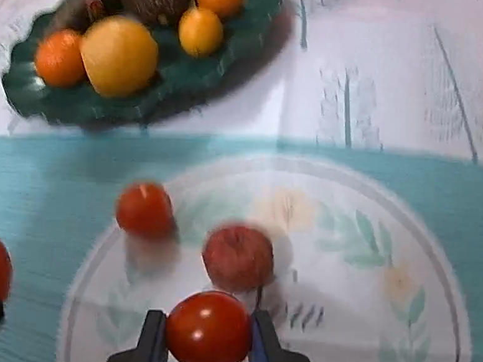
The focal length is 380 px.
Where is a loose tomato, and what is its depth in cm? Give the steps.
Pixel: (145, 209)
Edge pixels: (115, 218), (173, 210)
Apparent size = √((173 - 115)² + (218 - 210)²) = 59 px
True size ≈ 3.0 cm
Depth = focal length · true size / apparent size = 380 · 3.0 / 59 = 19.3 cm
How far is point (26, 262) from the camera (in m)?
0.212
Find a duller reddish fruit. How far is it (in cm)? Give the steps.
Pixel: (238, 259)
Edge pixels: (201, 258), (274, 258)
Apparent size = 274 - 201 = 73 px
True size ≈ 3.1 cm
Depth = focal length · true size / apparent size = 380 · 3.1 / 73 = 16.1 cm
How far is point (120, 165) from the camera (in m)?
0.229
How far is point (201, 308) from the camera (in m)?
0.112
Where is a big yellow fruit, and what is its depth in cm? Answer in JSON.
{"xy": [120, 57], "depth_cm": 22.1}
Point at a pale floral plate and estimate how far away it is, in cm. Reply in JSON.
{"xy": [424, 242], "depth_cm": 16.7}
